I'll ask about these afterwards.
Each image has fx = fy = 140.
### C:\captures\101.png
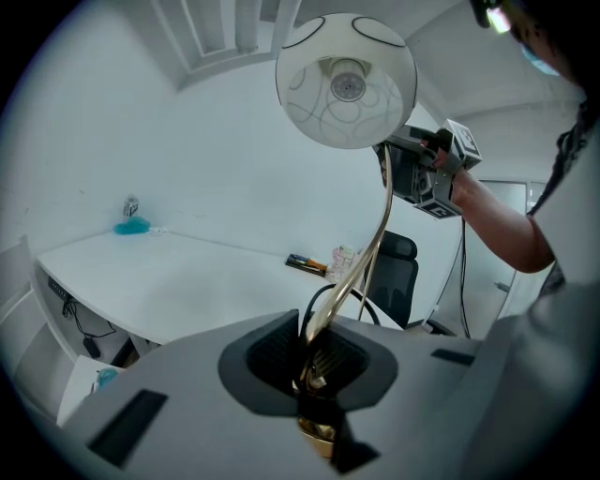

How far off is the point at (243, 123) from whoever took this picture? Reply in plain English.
Roughly 591 mm from the viewpoint.
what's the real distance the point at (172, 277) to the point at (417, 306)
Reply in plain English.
Estimated: 2263 mm.
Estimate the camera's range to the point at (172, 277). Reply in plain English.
Around 316 mm.
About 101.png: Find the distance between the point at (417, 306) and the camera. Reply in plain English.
Approximately 1406 mm.
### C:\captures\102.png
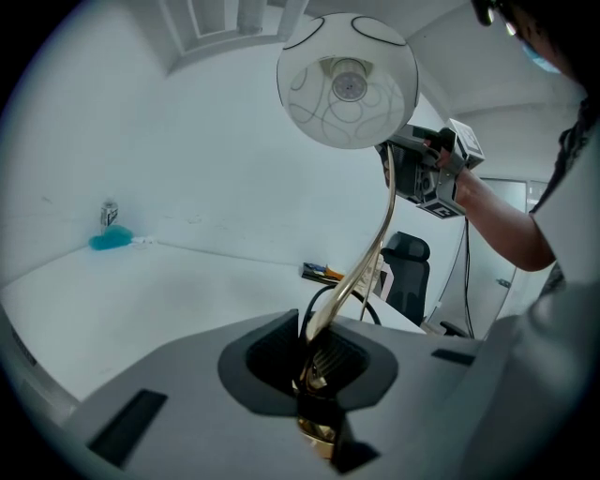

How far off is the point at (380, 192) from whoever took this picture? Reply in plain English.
Depth: 748 mm.
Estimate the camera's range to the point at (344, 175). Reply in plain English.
656 mm.
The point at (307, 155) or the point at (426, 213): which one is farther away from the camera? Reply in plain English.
That's the point at (426, 213).
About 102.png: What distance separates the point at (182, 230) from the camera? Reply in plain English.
It's 502 mm away.
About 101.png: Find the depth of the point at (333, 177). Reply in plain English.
Approximately 777 mm.
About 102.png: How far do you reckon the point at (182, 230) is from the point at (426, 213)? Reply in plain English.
Estimated: 1612 mm.
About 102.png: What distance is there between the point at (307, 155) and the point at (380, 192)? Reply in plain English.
Around 481 mm, point to point.
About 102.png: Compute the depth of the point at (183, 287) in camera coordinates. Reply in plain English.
I'd estimate 302 mm.
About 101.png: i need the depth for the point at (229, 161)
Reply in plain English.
Depth: 626 mm.
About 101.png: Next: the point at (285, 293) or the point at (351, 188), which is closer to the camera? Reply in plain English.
The point at (285, 293) is closest.
